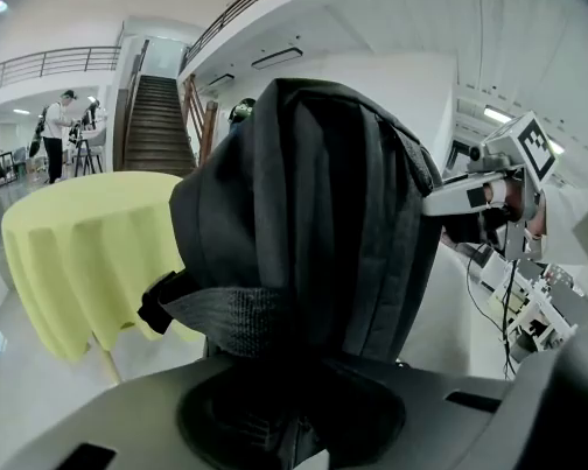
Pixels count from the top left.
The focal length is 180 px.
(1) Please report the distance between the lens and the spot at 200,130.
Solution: about 2.907m
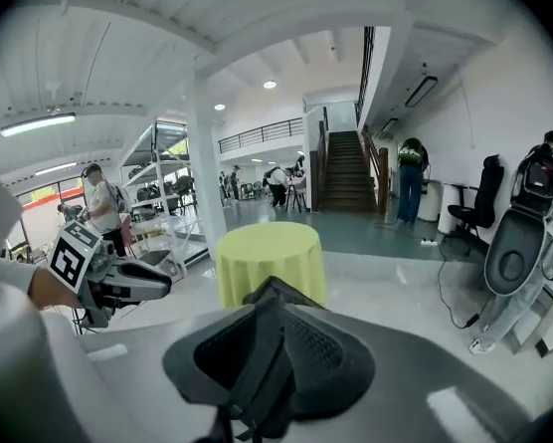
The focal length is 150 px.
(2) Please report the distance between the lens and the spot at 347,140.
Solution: about 5.210m
